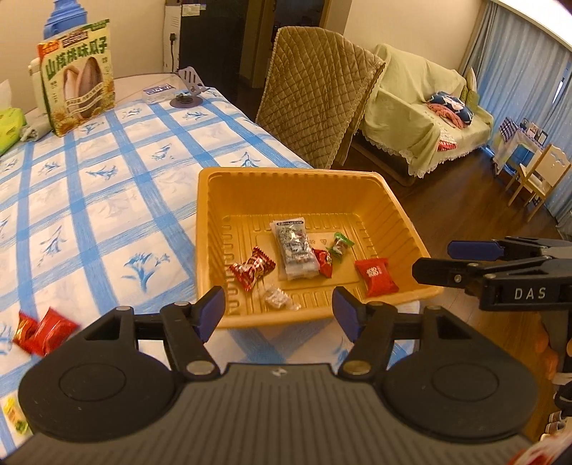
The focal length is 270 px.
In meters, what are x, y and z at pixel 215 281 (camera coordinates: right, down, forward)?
(-0.062, 0.054, 0.253)

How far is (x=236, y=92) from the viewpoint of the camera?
114.4 centimetres

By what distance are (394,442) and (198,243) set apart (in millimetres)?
247

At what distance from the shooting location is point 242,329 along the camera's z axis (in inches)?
10.67

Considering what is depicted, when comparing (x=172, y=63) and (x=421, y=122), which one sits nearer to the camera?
(x=172, y=63)

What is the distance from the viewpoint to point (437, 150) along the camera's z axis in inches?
64.06

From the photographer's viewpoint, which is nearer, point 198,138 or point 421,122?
point 198,138

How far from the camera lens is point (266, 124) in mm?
1067

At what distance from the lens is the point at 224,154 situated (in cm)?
47.8

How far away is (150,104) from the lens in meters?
0.591

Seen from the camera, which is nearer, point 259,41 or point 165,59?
point 165,59

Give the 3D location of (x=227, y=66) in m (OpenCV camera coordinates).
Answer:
(-0.225, -0.705, 1.018)

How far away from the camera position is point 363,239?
390 millimetres

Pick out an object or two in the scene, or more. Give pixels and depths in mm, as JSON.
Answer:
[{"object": "sunflower-seed box", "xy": [77, 75], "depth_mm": 406}, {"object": "phone stand", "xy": [191, 84], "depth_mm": 570}, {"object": "green-ended candy", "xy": [340, 247], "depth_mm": 355}, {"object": "red square packet", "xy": [375, 277], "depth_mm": 314}, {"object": "quilted chair", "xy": [315, 100], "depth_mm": 866}, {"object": "orange plastic tray", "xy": [286, 172], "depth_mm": 361}]

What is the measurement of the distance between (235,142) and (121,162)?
22.8 centimetres

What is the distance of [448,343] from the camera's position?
6.1 cm

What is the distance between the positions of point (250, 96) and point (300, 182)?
8.271 feet

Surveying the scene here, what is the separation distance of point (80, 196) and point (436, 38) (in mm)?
3447
